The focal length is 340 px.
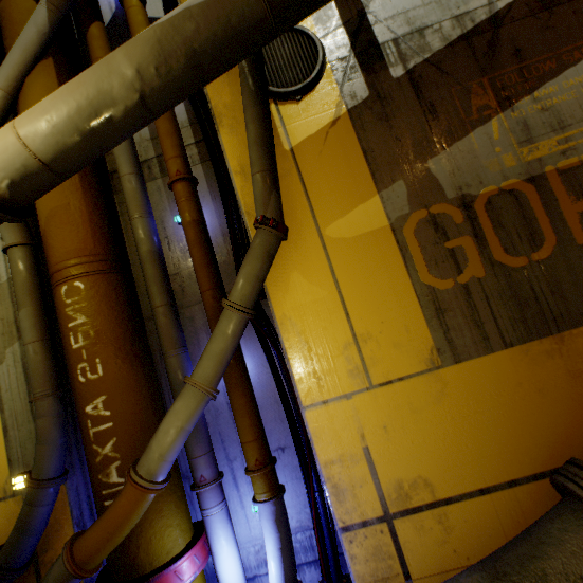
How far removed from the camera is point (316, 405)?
3.14m

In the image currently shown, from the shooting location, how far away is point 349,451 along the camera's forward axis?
10.1 feet

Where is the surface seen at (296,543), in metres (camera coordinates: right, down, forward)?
(0.06, 2.51, 3.49)

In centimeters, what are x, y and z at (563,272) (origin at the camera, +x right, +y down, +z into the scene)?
(242, -17, 297)

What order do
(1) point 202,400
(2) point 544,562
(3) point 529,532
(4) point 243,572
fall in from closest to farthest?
(2) point 544,562 < (3) point 529,532 < (1) point 202,400 < (4) point 243,572

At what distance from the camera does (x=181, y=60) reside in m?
2.37

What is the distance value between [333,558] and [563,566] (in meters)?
2.14

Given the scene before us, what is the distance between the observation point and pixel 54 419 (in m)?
3.22

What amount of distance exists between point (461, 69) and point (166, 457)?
14.5 feet

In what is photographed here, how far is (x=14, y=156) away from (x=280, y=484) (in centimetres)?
355

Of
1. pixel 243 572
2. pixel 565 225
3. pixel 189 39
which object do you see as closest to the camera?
pixel 189 39

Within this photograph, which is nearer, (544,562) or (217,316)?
(544,562)

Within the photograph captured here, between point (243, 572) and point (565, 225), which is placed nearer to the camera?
point (565, 225)

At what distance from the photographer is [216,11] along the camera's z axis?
7.51ft

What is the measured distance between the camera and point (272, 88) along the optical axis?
3393mm

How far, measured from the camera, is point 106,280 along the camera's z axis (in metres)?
3.38

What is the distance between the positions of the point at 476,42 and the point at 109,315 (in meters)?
4.51

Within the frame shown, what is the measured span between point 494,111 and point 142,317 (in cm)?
412

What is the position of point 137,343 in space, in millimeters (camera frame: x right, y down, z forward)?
(-1544, 512, 3430)

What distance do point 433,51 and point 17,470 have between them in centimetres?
589

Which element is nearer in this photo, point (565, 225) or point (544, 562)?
point (544, 562)

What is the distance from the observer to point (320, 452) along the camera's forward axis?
10.2ft

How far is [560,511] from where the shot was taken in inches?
82.0
